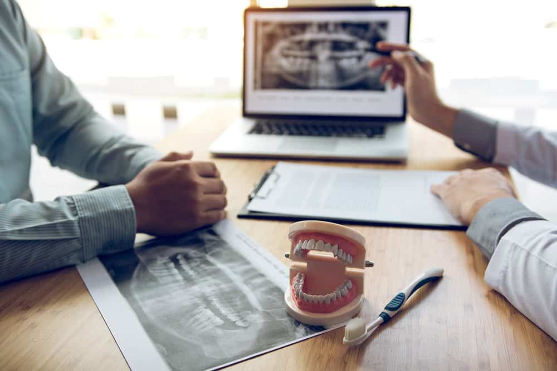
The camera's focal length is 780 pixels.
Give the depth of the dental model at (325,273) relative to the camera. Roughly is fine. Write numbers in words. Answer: Thirty-two inches.
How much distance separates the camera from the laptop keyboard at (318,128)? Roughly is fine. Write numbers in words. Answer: Fifty-three inches.
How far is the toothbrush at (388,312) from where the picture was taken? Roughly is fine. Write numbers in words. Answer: Thirty-one inches.
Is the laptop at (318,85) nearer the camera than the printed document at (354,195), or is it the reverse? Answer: The printed document.
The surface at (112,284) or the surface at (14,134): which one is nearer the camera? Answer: The surface at (112,284).
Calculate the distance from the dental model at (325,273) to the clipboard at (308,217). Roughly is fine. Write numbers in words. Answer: Eight inches.
